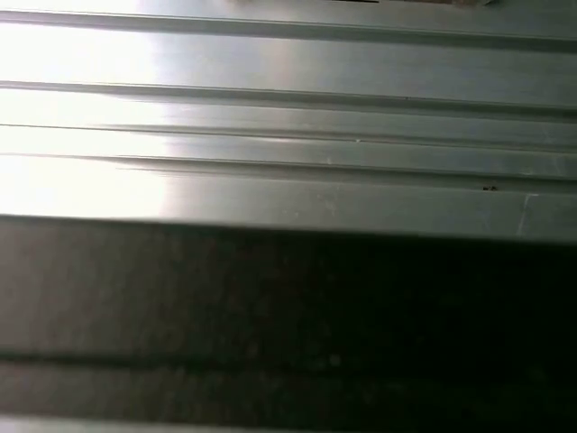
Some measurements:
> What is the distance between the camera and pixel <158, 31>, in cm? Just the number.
19.8
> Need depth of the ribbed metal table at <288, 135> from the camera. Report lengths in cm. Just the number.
19.8
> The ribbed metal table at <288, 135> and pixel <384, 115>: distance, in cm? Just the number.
5.4
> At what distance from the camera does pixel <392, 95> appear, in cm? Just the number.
19.7
